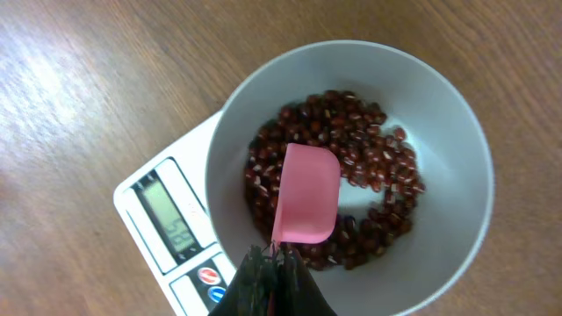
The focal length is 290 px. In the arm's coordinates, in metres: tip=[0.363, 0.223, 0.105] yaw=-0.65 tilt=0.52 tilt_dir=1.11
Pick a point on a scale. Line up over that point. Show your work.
Scale: pixel (159, 197)
Spot straight below the gripper: (296, 218)
Error right in the picture ≈ -0.096 m
Error up in the picture ≈ 0.014 m
Picture right, in the arm's axes = (cos(yaw), sin(yaw)) = (cos(-0.65), sin(-0.65)) = (0.796, -0.605)
Picture up, in the arm's axes = (-sin(yaw), cos(yaw)) = (0.605, 0.796)
Move = error right * picture right + error up * picture up = -0.096 * (0.796, -0.605) + 0.014 * (0.605, 0.796) = (-0.068, 0.069) m
Target = tip + move = (0.363, 0.223) + (-0.068, 0.069) = (0.295, 0.292) m
Length of the move = sqrt((-0.068)^2 + 0.069^2) = 0.097 m
Lined up before moving (within 0.02 m)? 0.097 >= 0.02, so no
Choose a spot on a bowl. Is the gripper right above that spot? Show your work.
Bowl: pixel (402, 280)
Spot straight below the gripper: (296, 218)
Error right in the picture ≈ 0.052 m
Error up in the picture ≈ -0.018 m
Picture right, in the arm's axes = (cos(yaw), sin(yaw)) = (cos(-0.65), sin(-0.65)) = (0.796, -0.605)
Picture up, in the arm's axes = (-sin(yaw), cos(yaw)) = (0.605, 0.796)
Move = error right * picture right + error up * picture up = 0.052 * (0.796, -0.605) + (-0.018) * (0.605, 0.796) = (0.031, -0.046) m
Target = tip + move = (0.363, 0.223) + (0.031, -0.046) = (0.394, 0.177) m
Length of the move = sqrt(0.031^2 + (-0.046)^2) = 0.055 m
Lined up (within 0.02 m)? 0.055 >= 0.02, so no
